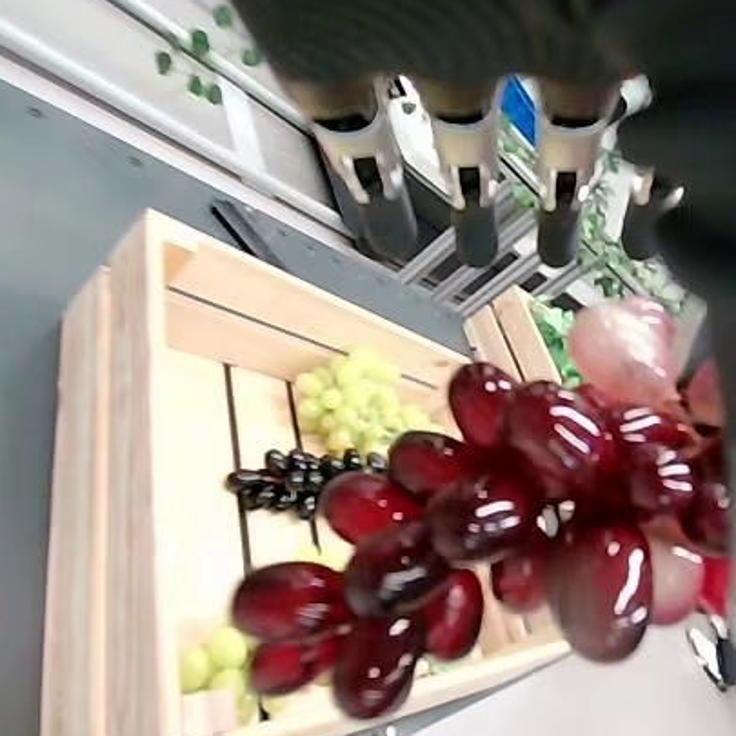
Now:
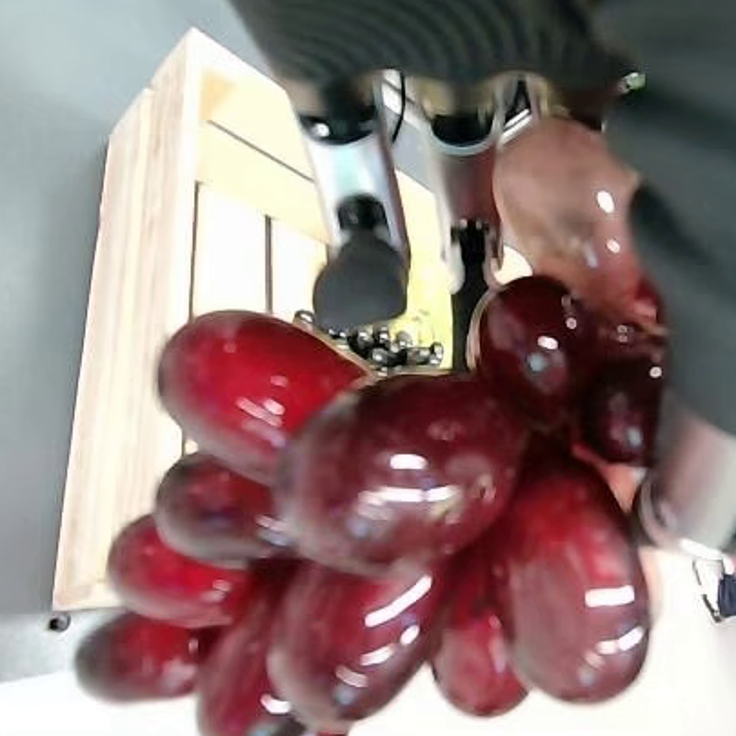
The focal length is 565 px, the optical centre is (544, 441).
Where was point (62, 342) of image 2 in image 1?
[27, 527]
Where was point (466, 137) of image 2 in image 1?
moved
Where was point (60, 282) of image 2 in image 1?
[22, 465]
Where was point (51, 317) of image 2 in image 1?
[14, 502]
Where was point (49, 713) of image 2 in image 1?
out of view
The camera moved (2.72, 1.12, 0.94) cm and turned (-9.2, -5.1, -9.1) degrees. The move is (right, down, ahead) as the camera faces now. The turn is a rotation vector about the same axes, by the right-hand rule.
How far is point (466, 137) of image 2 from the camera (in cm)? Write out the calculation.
Same point in image 1: it moved, so can't triangulate
Depth by eye ≈ 12.8 cm
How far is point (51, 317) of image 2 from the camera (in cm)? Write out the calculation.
Same point in image 1: (14, 502)
Lens distortion: small
With the camera's turn undone = (14, 502) rotated by (9.2, 5.1, 9.1) degrees = (102, 335)
Disparity in x = 102 - 51 = 51 px
Pixels from centre = 102 - 544 = -442 px
Depth = (focal length · move right - pixels from centre · move ahead) / disparity = (565 · 2.72 - (-442) · 0.94) / 51 = (1536.8 - (-415.48)) / 51 = 1952.28 / 51 = 38.3 cm
